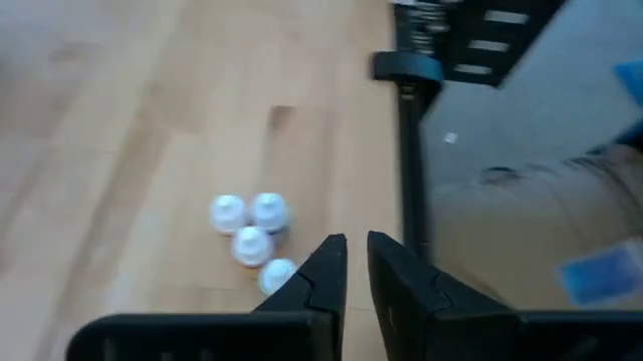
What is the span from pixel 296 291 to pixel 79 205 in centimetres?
18.7

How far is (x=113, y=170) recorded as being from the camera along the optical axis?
0.664ft

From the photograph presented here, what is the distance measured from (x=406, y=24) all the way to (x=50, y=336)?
1.058ft

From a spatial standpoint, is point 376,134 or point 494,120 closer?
point 376,134

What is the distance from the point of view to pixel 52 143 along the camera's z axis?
0.682ft

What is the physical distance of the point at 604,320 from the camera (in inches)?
1.39

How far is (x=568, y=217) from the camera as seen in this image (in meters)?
0.416

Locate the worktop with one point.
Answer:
(120,130)

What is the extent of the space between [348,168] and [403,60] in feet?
0.339

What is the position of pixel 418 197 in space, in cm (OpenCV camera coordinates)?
(6.0, 0.8, 20.9)

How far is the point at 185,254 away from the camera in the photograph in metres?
0.182

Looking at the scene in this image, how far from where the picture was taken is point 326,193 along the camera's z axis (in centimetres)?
20.5

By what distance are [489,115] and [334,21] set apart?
104.8cm

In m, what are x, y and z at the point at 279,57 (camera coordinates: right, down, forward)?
(-0.035, -0.099, 0.254)

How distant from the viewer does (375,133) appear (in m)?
0.228

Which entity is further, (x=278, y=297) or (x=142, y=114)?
(x=142, y=114)

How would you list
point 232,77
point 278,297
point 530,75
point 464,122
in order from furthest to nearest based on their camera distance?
point 530,75 → point 464,122 → point 232,77 → point 278,297

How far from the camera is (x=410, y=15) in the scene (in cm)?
28.8
